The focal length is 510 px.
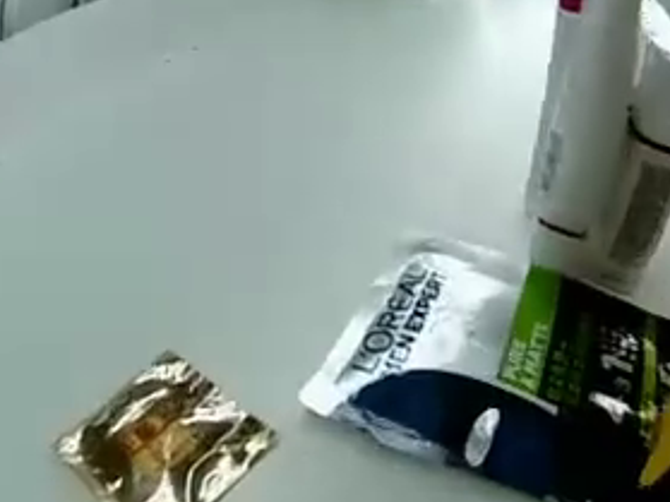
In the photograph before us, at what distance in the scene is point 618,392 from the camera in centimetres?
17.8

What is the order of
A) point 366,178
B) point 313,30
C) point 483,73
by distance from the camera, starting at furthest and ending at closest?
1. point 313,30
2. point 483,73
3. point 366,178

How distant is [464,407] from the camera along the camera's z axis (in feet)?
0.570

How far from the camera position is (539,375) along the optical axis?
0.185 metres

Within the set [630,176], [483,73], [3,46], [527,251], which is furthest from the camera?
[3,46]

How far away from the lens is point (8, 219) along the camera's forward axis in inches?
11.00

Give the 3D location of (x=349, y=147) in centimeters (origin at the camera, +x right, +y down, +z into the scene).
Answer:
(1.0, -6.7, 32.6)

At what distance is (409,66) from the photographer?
0.456 meters

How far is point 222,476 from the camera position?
156 mm

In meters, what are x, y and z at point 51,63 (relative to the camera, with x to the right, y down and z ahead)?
(-0.356, -0.260, 0.557)

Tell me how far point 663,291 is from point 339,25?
48.2 cm

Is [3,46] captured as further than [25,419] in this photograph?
Yes

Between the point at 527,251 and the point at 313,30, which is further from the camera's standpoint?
the point at 313,30

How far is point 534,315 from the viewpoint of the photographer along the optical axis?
0.686 feet

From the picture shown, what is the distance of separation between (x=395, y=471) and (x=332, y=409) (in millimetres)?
32

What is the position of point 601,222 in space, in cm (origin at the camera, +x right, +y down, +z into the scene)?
(11.7, -1.6, 20.2)

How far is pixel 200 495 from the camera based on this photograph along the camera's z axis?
15.0 centimetres

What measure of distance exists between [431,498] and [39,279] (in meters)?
0.216

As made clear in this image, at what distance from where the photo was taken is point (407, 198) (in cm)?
28.1

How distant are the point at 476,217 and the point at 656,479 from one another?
178mm

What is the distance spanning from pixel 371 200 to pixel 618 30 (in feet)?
0.536

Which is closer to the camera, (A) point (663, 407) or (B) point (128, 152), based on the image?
(A) point (663, 407)

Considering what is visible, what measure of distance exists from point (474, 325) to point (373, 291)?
4.6 cm
